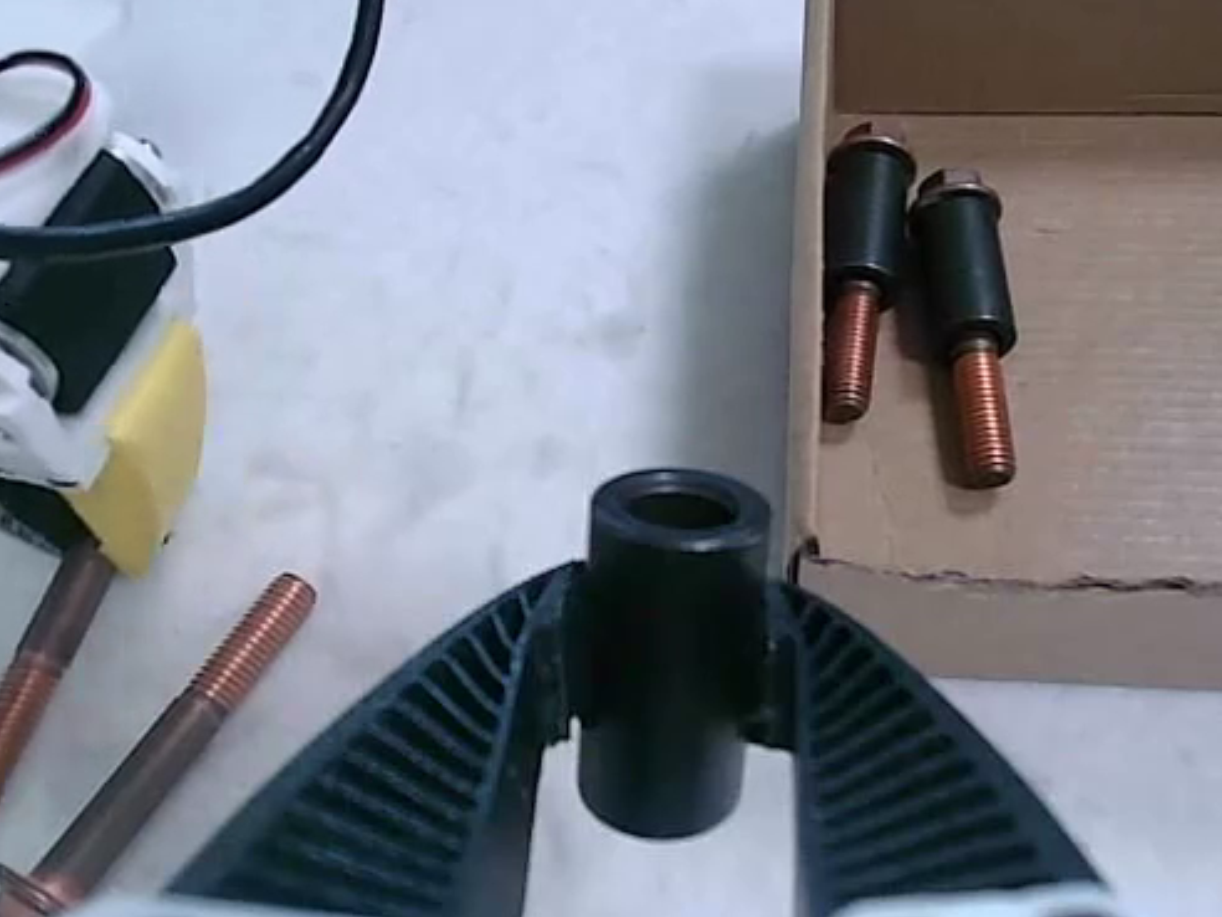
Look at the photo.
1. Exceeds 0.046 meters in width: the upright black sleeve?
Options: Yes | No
No
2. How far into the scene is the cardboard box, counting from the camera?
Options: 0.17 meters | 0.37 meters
0.17 meters
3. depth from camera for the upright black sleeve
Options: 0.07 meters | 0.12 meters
0.12 meters
